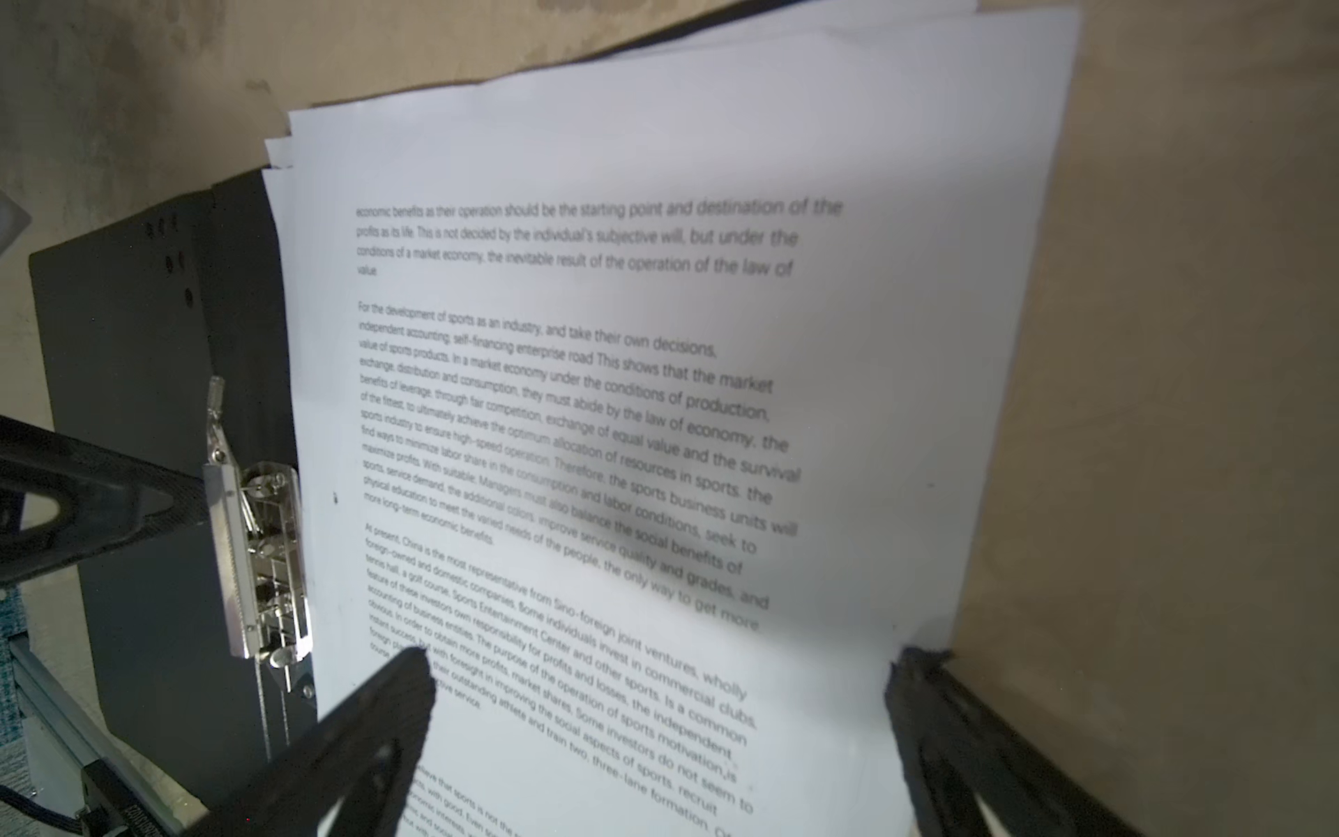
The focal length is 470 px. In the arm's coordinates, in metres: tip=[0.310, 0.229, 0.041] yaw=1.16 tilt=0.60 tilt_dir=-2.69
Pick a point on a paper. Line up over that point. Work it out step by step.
Paper: pixel (648, 379)
Spot straight below the gripper: (707, 620)
Gap right in the image ~ -0.015 m
Gap up in the image ~ 0.057 m
Image right, in the arm's axes = (cos(yaw), sin(yaw)) = (cos(1.16), sin(1.16)) = (0.399, 0.917)
Image up, in the arm's axes = (-sin(yaw), cos(yaw)) = (-0.917, 0.399)
Move = gap right * image right + gap up * image up = -0.015 * (0.399, 0.917) + 0.057 * (-0.917, 0.399) = (-0.058, 0.009) m
Target = tip + move = (0.310, 0.229) + (-0.058, 0.009) = (0.252, 0.238) m
Distance to move = sqrt((-0.058)**2 + 0.009**2) = 0.059 m
Lined up before moving (within 0.02 m)? 0.059 >= 0.02, so no
